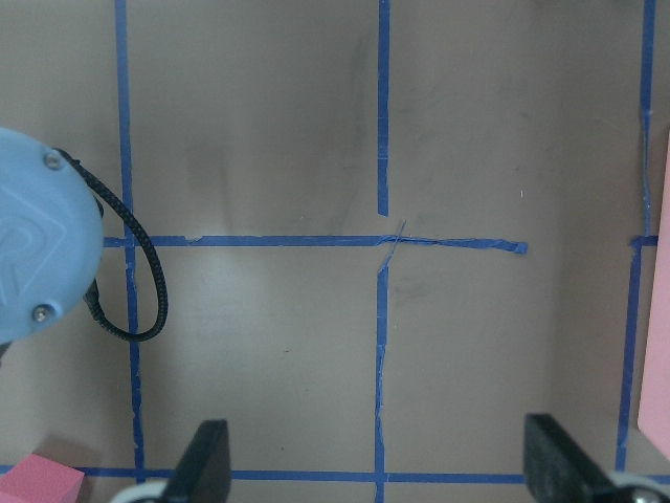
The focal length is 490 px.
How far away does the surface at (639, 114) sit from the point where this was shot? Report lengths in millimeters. Depth: 434 mm.
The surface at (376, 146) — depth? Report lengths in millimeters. It's about 446 mm away.
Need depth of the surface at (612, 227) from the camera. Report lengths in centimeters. Depth: 44.7 cm.
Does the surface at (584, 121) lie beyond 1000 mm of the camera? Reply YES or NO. NO
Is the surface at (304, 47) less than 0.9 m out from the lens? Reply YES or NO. YES
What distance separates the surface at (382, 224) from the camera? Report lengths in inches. Depth: 17.9 in.
